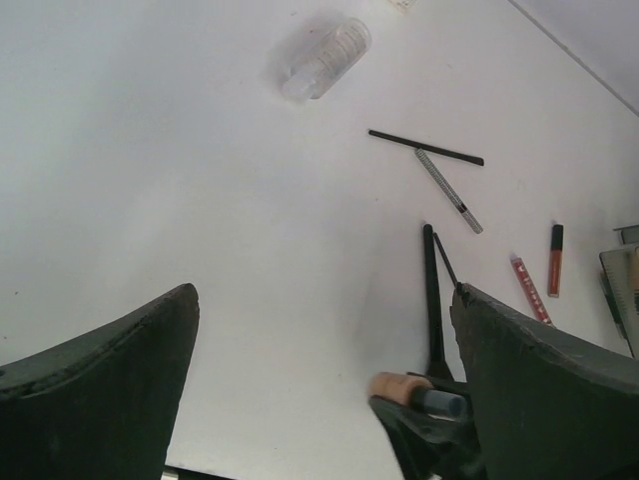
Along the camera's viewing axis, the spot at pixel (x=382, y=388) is 38.1cm out.
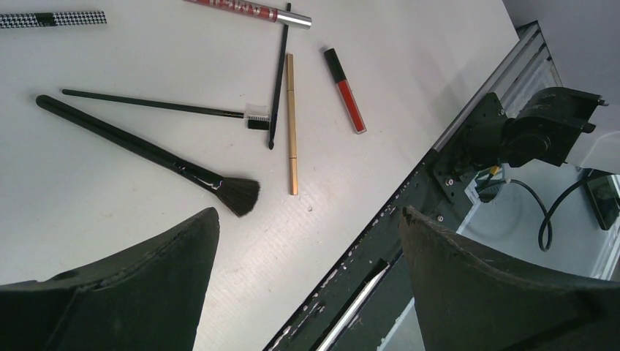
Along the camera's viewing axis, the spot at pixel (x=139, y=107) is 27.6cm out.
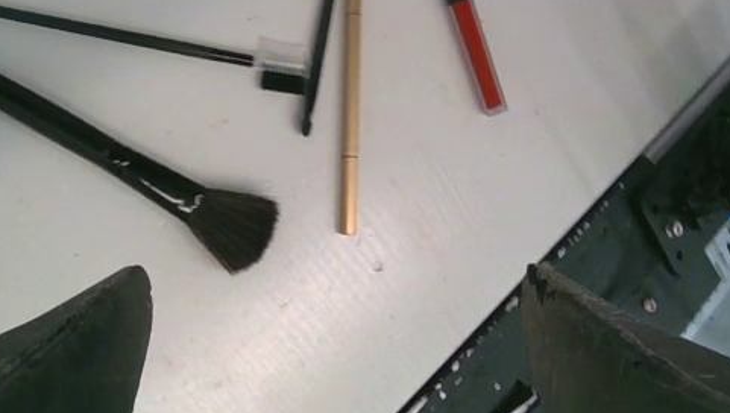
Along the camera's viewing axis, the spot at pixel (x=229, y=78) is 31.0cm out.
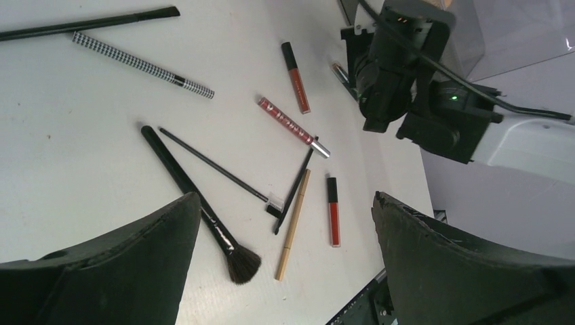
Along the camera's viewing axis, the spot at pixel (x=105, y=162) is 24.5cm out.
